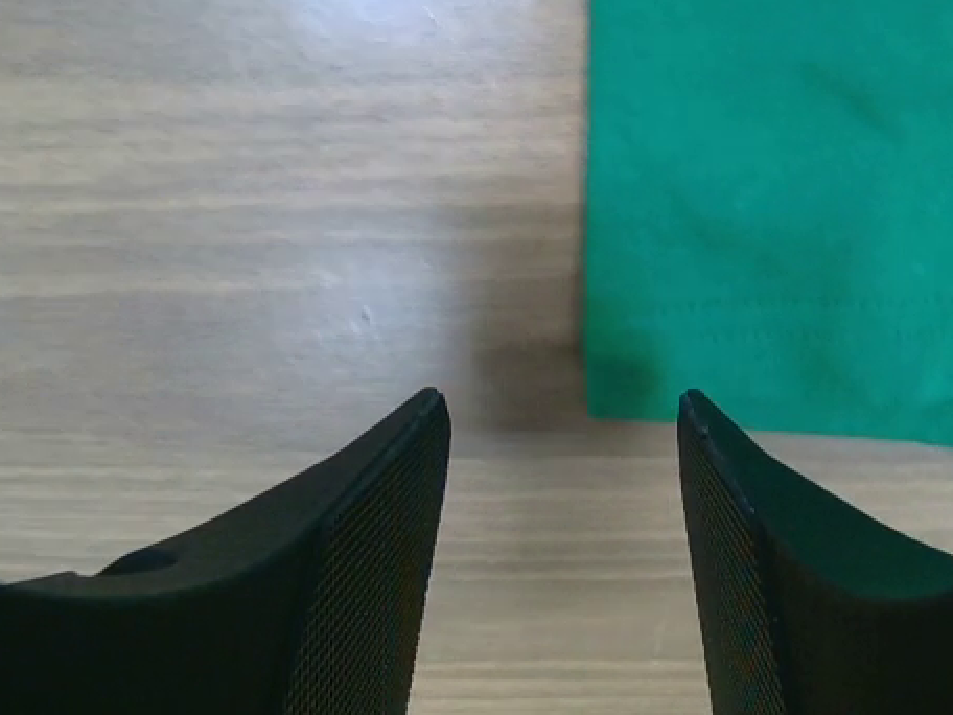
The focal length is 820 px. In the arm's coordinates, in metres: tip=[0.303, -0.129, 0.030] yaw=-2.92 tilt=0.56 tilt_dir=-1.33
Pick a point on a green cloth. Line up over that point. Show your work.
Green cloth: at (924, 159)
Going straight down, the gripper lands at: (561, 374)
Offset right in the image ≈ 0.066 m
Offset up in the image ≈ 0.044 m
Image right, in the arm's axes = (cos(yaw), sin(yaw)) = (cos(-2.92), sin(-2.92)) = (-0.976, -0.220)
Image up, in the arm's axes = (-sin(yaw), cos(yaw)) = (0.220, -0.976)
Move = offset right * image right + offset up * image up = 0.066 * (-0.976, -0.220) + 0.044 * (0.220, -0.976) = (-0.055, -0.057) m
Goal = tip + move = (0.303, -0.129) + (-0.055, -0.057) = (0.248, -0.186) m
Distance to move = sqrt((-0.055)^2 + (-0.057)^2) = 0.079 m
Lined up before moving (within 0.02 m)? 0.079 >= 0.02, so no
